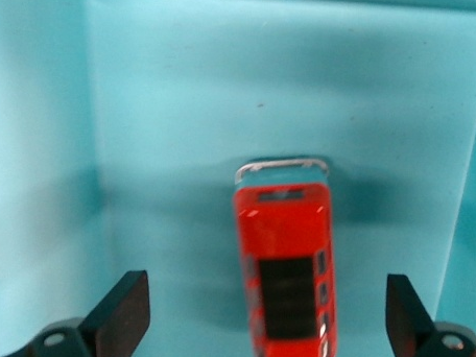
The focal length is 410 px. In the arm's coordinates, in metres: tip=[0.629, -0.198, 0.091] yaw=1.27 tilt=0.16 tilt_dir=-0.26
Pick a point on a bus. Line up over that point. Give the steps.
Bus: at (286, 282)
Spot straight below the gripper: (274, 246)
Offset right in the picture ≈ 0.005 m
Offset up in the picture ≈ -0.019 m
Picture right, in the arm's axes = (cos(yaw), sin(yaw)) = (cos(1.27), sin(1.27)) = (0.296, 0.955)
Picture up, in the arm's axes = (-sin(yaw), cos(yaw)) = (-0.955, 0.296)
Move = offset right · picture right + offset up · picture up = 0.005 · (0.296, 0.955) + (-0.019) · (-0.955, 0.296) = (0.020, -0.001) m
Target = tip + move = (0.629, -0.198) + (0.020, -0.001) = (0.649, -0.199) m
Distance to move = √(0.020² + (-0.001)²) = 0.02002 m
Lined up before the move (within 0.02 m)? 0.02002 ≥ 0.02, so no
